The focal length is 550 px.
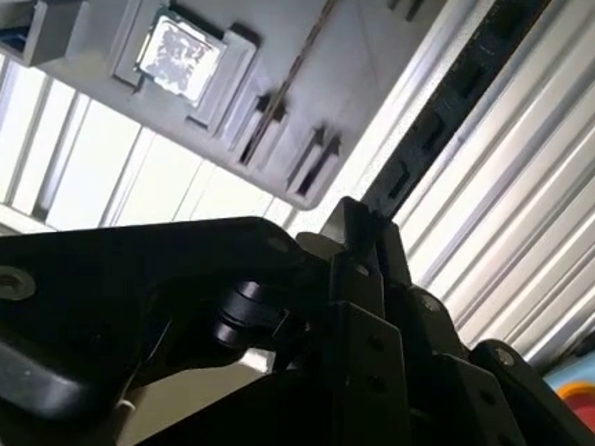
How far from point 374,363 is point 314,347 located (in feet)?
0.047

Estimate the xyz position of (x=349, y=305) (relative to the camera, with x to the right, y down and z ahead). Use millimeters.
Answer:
(9, 15, 95)

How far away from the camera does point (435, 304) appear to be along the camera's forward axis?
120mm

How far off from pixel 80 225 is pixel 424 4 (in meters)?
0.244

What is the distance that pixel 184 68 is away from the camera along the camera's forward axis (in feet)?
0.954

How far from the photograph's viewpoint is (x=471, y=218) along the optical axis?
1.096 feet

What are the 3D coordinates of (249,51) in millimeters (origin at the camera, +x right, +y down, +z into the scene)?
(-24, -87, 286)

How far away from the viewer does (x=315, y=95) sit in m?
0.303

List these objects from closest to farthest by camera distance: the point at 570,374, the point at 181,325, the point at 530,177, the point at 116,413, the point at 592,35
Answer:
the point at 116,413 → the point at 181,325 → the point at 592,35 → the point at 530,177 → the point at 570,374

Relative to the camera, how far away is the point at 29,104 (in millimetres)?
327

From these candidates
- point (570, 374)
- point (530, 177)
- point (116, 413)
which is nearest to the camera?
point (116, 413)

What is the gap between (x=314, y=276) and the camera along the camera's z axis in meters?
0.112

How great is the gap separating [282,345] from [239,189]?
0.238 meters

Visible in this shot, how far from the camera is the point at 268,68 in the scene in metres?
0.299

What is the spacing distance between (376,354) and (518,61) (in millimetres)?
258

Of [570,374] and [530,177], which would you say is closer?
[530,177]

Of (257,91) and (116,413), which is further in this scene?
(257,91)

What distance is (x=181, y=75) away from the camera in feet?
0.960

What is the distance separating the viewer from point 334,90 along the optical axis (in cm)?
30.2

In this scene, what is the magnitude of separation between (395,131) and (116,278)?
0.833ft

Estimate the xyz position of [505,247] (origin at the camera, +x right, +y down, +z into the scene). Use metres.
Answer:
(0.134, 0.016, 0.341)

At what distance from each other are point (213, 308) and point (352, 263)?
32mm
